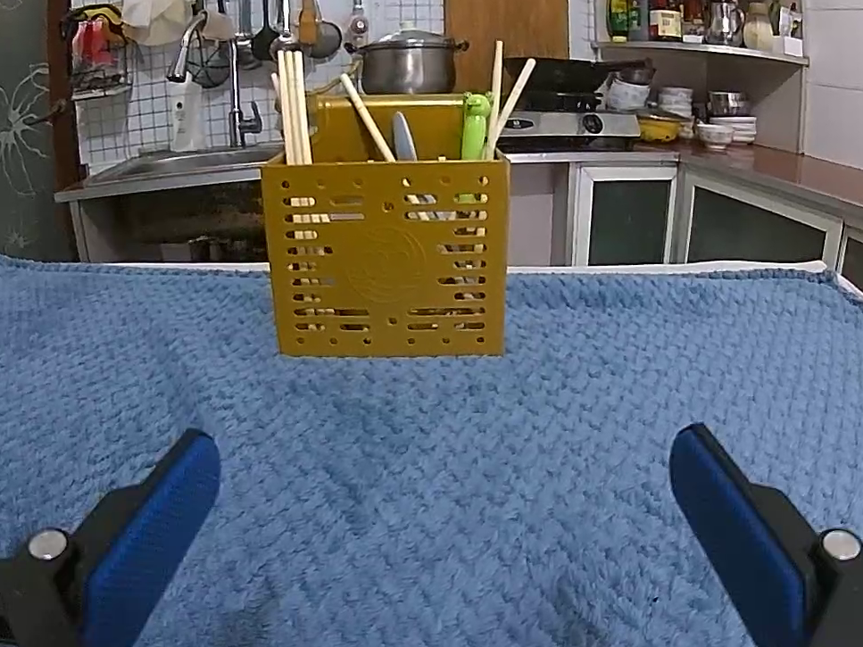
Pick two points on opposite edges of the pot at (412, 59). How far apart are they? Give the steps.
Real span ≈ 23.5 cm
Edges: (361, 62), (454, 62)
Apparent span = 454 − 361 = 93 px
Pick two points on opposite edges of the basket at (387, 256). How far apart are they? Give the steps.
Real span ≈ 18.2 cm
Edges: (385, 96), (385, 356)
Apparent span = 356 − 96 = 260 px
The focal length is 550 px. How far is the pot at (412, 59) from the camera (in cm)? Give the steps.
Depth = focal length × real span / apparent span = 550 × 23.5 / 93 = 139.0 cm
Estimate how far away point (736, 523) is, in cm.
7.4
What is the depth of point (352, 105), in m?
0.376
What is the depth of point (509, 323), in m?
0.407
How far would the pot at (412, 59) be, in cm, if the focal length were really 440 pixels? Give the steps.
Depth = focal length × real span / apparent span = 440 × 23.5 / 93 = 111.2 cm
